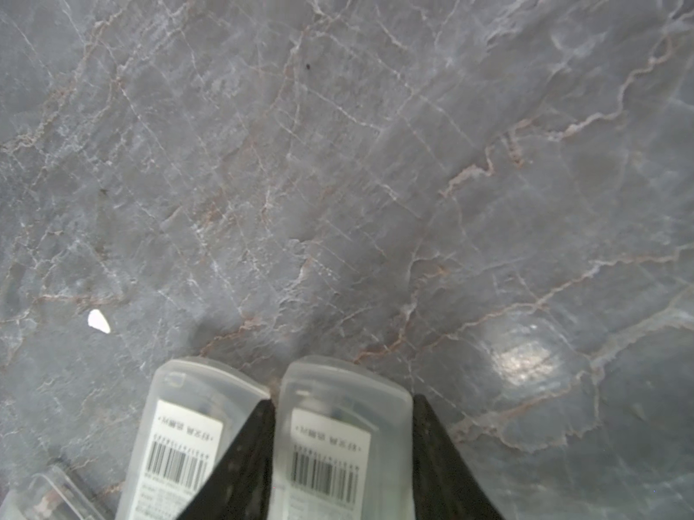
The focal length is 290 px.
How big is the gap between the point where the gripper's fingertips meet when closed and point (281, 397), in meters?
0.020

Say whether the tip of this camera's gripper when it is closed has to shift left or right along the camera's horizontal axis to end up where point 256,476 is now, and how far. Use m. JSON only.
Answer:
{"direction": "left", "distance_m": 0.021}

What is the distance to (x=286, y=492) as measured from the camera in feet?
0.280

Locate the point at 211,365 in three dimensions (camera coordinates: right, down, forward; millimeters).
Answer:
(-52, 37, 111)

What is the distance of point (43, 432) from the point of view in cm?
13.6

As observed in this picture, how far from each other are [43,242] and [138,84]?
80 mm

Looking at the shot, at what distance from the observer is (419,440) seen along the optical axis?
0.263ft

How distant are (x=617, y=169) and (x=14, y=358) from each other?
24.8 centimetres

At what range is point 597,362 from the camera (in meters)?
0.086

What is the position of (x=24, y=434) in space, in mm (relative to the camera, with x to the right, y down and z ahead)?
(-157, 79, 139)

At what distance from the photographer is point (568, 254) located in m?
0.085

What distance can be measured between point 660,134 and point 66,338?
0.222 m

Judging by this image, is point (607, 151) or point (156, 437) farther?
point (156, 437)

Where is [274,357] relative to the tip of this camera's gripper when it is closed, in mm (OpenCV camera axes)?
(-24, -15, 11)

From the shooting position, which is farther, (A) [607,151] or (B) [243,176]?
(B) [243,176]

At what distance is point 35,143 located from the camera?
0.120 meters

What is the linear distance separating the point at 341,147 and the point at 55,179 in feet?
0.412

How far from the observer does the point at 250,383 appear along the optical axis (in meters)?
0.108

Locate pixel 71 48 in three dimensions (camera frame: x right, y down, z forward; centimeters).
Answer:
(-11.2, -8.0, 11.2)

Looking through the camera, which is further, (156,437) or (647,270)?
(156,437)

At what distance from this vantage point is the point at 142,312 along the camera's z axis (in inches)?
4.63

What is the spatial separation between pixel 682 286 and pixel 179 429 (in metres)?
0.156

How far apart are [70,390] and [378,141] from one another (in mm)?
168

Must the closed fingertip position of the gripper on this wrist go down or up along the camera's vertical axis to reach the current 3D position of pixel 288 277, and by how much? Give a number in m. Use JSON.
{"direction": "up", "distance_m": 0.043}

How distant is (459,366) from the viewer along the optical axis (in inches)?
3.71
